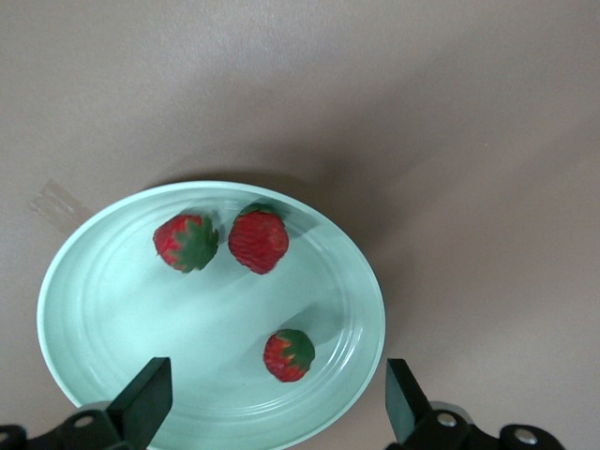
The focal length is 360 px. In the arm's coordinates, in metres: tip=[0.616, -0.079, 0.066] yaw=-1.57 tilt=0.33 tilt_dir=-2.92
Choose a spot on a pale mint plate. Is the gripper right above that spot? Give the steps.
Pale mint plate: at (122, 309)
Where the gripper would land: (277, 286)
Gap right in the picture ≈ -0.096 m
Gap up in the picture ≈ -0.010 m
Picture right, in the arm's axes = (cos(yaw), sin(yaw)) = (cos(-1.57), sin(-1.57)) = (0.001, -1.000)
Picture up, in the arm's axes = (-sin(yaw), cos(yaw)) = (1.000, 0.001)
Move = gap right * picture right + gap up * picture up = -0.096 * (0.001, -1.000) + (-0.010) * (1.000, 0.001) = (-0.010, 0.096) m
Goal = tip + move = (0.616, -0.079) + (-0.010, 0.096) = (0.606, 0.017) m
Distance to move = sqrt((-0.010)^2 + 0.096^2) = 0.097 m
Lined up (within 0.02 m)? 0.097 >= 0.02, so no
